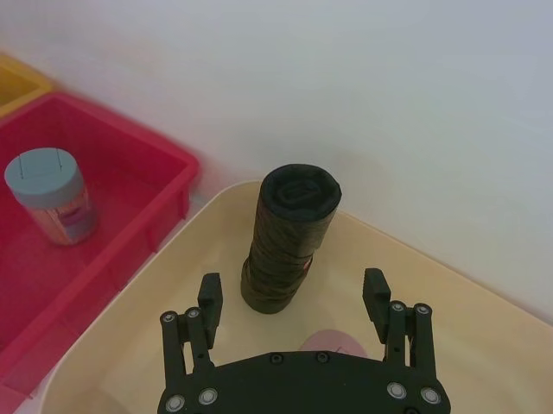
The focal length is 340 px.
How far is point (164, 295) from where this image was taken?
274mm

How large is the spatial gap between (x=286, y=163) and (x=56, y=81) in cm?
26.7

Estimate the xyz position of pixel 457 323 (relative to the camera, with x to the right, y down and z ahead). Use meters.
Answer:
(0.159, 0.104, 0.299)

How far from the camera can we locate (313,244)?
0.713 feet

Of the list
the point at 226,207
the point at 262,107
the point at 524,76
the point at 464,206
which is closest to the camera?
the point at 524,76

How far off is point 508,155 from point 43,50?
0.413 metres

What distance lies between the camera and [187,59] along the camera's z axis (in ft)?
0.880

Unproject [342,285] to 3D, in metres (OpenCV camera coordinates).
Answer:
(0.061, 0.075, 0.320)

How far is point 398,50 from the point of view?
0.605ft

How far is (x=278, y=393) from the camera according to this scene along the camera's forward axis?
9.6 cm

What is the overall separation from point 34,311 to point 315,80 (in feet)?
0.927

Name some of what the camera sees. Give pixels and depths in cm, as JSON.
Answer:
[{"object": "garbage bag", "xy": [289, 237], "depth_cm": 20.5}]

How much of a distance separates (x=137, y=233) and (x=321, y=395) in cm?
21.4

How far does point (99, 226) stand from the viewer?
32.9 centimetres

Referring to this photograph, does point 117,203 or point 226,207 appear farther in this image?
point 117,203

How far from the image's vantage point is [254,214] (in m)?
0.319

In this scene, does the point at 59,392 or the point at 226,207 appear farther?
the point at 226,207

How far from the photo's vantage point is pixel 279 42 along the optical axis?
0.715 feet
